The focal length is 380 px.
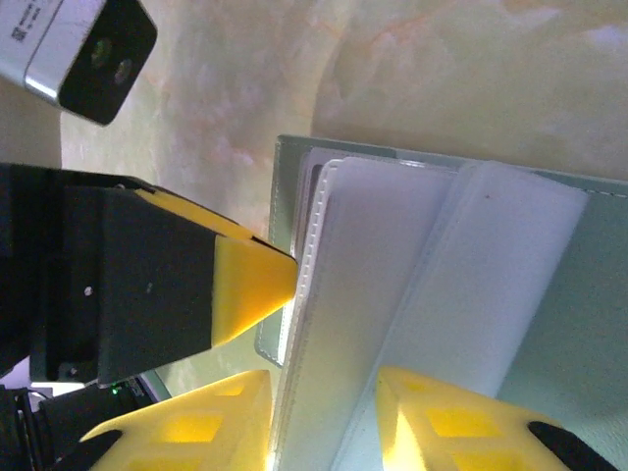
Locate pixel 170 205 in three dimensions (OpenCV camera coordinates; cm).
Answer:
(-4.7, -1.0, 12.2)

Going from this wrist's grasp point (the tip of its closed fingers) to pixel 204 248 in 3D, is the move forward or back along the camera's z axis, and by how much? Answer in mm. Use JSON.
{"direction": "forward", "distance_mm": 19}

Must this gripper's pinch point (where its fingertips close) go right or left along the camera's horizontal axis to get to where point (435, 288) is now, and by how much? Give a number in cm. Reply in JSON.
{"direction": "right", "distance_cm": 2.8}

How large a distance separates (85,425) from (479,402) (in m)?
0.323

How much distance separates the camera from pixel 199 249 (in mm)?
112

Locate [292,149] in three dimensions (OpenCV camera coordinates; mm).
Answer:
(-11, -38, 169)

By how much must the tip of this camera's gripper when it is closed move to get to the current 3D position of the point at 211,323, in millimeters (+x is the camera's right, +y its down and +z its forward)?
(-34, -10, 23)

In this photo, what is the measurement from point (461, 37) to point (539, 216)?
0.194 feet

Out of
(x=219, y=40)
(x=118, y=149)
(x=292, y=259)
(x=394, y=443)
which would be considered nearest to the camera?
(x=394, y=443)

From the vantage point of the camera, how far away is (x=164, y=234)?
109mm

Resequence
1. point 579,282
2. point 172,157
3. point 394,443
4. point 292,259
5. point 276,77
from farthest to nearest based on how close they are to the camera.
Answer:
point 172,157
point 276,77
point 292,259
point 579,282
point 394,443

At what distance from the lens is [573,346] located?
9.8 cm

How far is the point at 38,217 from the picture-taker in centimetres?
10.4

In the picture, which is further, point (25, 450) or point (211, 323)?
point (25, 450)

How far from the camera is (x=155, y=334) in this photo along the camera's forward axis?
11.2cm

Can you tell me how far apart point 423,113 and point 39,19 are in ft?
0.391

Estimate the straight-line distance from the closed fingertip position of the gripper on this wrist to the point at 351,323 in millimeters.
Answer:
19

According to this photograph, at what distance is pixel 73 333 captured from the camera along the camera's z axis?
0.117 meters

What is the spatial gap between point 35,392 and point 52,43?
11.71 inches

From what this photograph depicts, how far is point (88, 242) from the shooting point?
11.0 cm

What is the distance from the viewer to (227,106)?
20.3 cm

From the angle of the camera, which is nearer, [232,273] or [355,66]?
[232,273]

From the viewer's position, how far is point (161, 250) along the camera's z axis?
11.0 cm

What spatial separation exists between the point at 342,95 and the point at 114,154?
0.868 feet

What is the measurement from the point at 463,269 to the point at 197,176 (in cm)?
17.9

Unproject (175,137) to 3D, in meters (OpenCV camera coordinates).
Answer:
(-0.092, -0.064, 0.248)

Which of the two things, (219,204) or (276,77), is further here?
(219,204)
